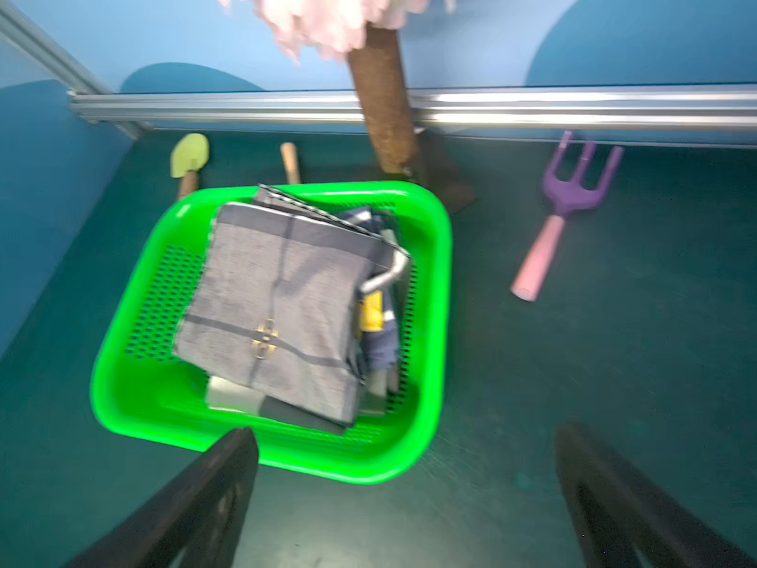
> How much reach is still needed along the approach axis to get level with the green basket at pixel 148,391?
About 0.193 m, forward only.
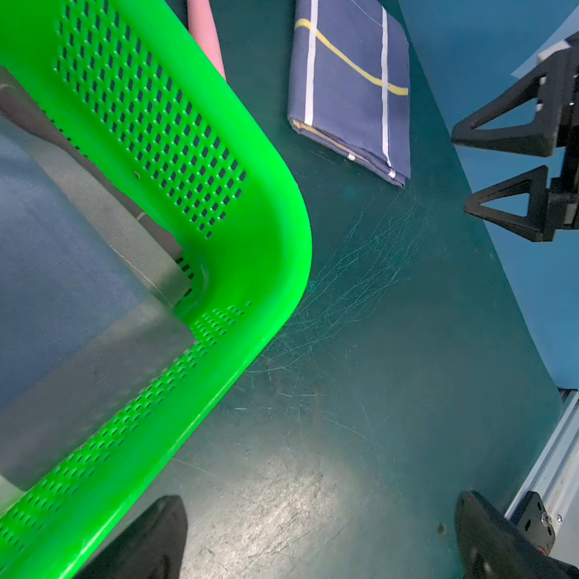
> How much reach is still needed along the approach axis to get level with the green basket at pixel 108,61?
About 0.156 m, forward only.
